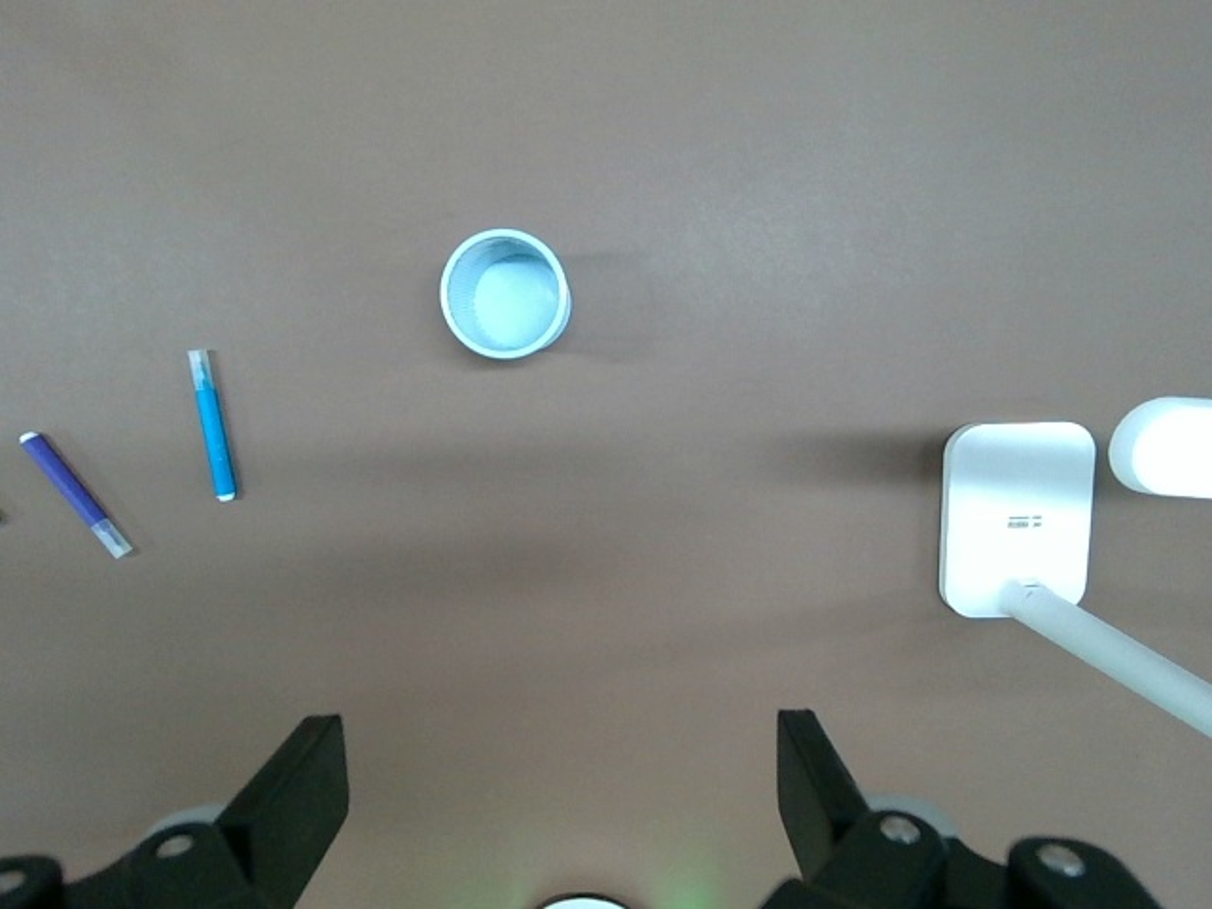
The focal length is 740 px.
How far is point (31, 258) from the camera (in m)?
0.616
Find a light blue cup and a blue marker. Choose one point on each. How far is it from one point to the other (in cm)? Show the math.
Light blue cup: at (506, 298), depth ≈ 60.0 cm
Blue marker: at (35, 444), depth ≈ 63.5 cm
Difference across the image ≈ 43.5 cm
Depth difference = 63.5 - 60.0 = 3.5 cm
Straight-line distance = sqrt(difference across the image^2 + depth difference^2) = sqrt(43.5^2 + 3.5^2) = 43.6 cm
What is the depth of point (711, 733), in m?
0.675
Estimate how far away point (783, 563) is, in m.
0.644
